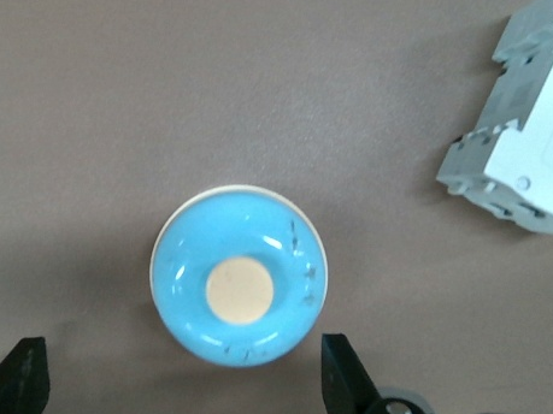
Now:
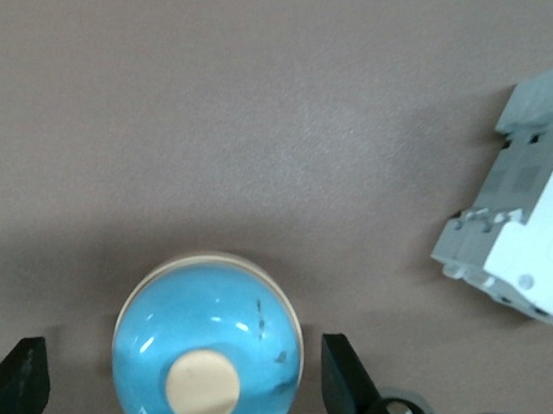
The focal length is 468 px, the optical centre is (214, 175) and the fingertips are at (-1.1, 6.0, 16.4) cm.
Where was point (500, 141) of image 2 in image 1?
[497, 69]
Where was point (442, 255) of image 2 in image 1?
[446, 174]
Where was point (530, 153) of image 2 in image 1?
[525, 72]
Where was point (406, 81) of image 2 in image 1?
[406, 17]
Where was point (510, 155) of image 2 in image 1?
[506, 79]
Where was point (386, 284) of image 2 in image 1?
[395, 206]
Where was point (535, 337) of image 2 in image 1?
[536, 249]
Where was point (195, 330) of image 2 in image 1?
[231, 242]
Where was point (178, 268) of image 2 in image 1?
[203, 199]
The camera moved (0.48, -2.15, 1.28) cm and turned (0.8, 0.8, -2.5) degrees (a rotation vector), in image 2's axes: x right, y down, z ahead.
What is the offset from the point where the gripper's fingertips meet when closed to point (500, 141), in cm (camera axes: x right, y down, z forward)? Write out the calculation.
Same point in image 1: (497, 69)
Lens distortion: small
Corrected for the turn = (497, 69) rotated by (-0.8, -0.8, 2.5) degrees = (492, 89)
Disparity in y = 89 - 141 = -52 px
Pixels from centre = 89 - 175 = -86 px
Depth = (focal length × move down - pixels from centre × move ahead) / disparity = (468 × (-2.15) - (-86) × 1.28) / (-52) = (-1006.2 - (-110.08)) / (-52) = -896.12 / (-52) = 17.2 cm
Right of the camera = (x - centre x) × depth / focal length = (500 - 214) × 17.2 / 468 = 10.5 cm
Down from the camera = (y - centre y) × depth / focal length = (141 - 175) × 17.2 / 468 = -1.2 cm
From the fingertips = (right, down, depth) - fingertips = (10.5, -1.2, 17.2) - (-1.1, 6.0, 16.4) = (11.6, -7.2, 0.8) cm
Between the fingers? no
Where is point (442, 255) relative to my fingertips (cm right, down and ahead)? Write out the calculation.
Same point in image 1: (446, 174)
Lens distortion: small
Corrected for the turn = (446, 174) rotated by (-0.8, -0.8, 2.5) degrees = (438, 190)
Disparity in y = 190 - 255 = -65 px
Pixels from centre = 190 - 175 = 15 px
Depth = (focal length × move down - pixels from centre × move ahead) / disparity = (468 × (-2.15) - 15 × 1.28) / (-65) = (-1006.2 - 19.2) / (-65) = -1025.4 / (-65) = 15.8 cm
Right of the camera = (x - centre x) × depth / focal length = (442 - 214) × 15.8 / 468 = 7.7 cm
Down from the camera = (y - centre y) × depth / focal length = (255 - 175) × 15.8 / 468 = 2.7 cm
From the fingertips = (right, down, depth) - fingertips = (7.7, 2.7, 15.8) - (-1.1, 6.0, 16.4) = (8.8, -3.3, -0.6) cm
Between the fingers? no
